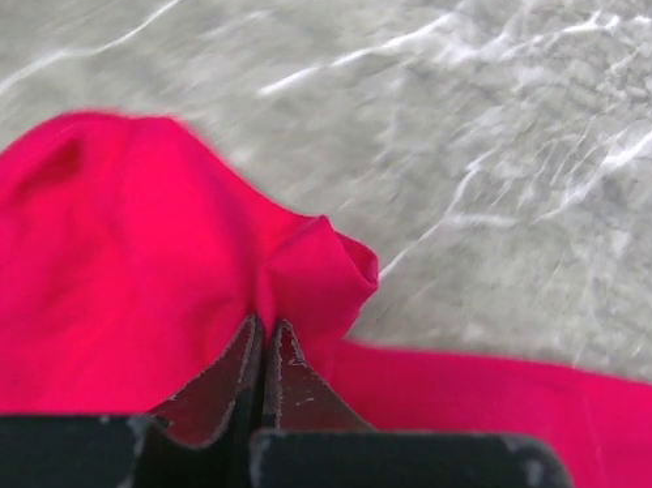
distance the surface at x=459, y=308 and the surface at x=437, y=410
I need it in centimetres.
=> My estimate is 3.9 centimetres.
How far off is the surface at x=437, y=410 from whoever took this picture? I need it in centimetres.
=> It's about 18.8 centimetres away.
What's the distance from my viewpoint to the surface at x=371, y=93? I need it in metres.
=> I'd estimate 0.196 metres.
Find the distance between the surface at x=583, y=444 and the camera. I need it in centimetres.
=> I'd say 19.9 centimetres.
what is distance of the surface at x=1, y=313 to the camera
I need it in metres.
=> Approximately 0.156 metres.
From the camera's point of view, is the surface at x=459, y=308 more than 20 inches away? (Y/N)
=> N
